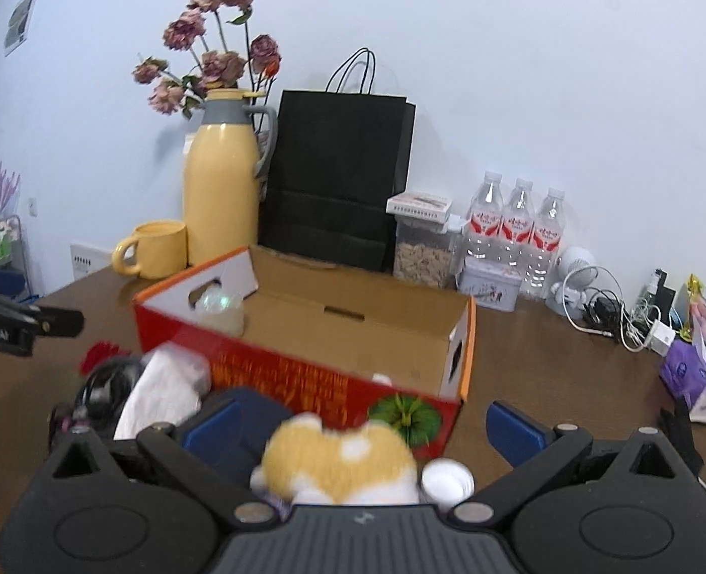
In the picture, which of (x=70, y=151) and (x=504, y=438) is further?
(x=70, y=151)

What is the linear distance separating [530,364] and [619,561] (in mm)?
470

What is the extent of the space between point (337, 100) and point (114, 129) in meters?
0.796

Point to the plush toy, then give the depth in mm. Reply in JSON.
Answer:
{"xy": [340, 460], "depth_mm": 218}

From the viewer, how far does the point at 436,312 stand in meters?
0.475

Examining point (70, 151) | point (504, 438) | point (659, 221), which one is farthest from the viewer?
point (70, 151)

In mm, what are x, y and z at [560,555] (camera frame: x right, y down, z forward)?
(31, 39, 38)

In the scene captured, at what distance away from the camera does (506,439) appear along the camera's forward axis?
4.23 inches

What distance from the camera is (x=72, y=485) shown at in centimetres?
5.0

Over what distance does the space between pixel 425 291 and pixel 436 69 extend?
0.468 meters

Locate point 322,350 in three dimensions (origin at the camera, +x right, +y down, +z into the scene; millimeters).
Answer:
(-35, 73, 431)

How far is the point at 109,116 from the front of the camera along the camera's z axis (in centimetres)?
91.4

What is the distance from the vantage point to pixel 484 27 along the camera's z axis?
0.570 metres

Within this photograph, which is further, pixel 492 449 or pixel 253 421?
pixel 492 449

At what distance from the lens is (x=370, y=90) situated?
0.681m

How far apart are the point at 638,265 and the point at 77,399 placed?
0.917m

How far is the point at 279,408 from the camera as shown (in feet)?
0.946

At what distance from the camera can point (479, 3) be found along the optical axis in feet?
1.809
